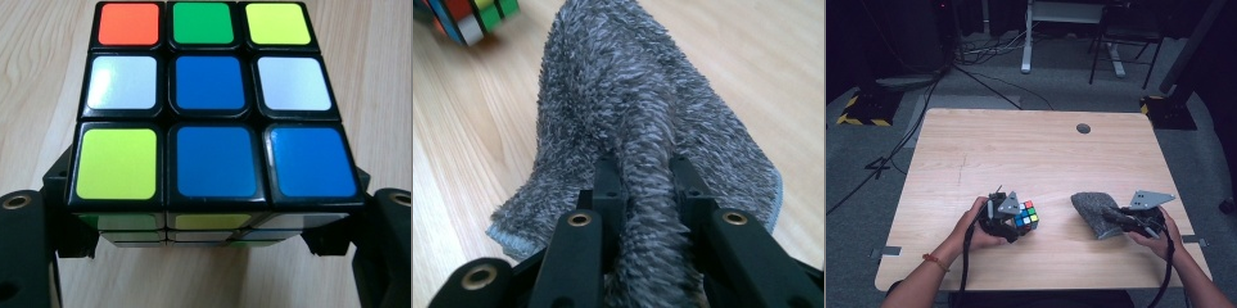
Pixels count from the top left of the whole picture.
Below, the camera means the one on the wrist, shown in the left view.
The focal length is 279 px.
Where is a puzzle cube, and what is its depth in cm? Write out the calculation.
Pixel: (211, 107)
Opposite edges: (77, 124), (342, 124)
Size in pixels = 342 - 77 = 265 px
Real size ≈ 6.2 cm
Depth = focal length * real size / size in pixels = 279 * 6.2 / 265 = 6.5 cm
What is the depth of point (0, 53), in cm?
17.4
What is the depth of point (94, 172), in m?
0.060
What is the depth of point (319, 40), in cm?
16.5
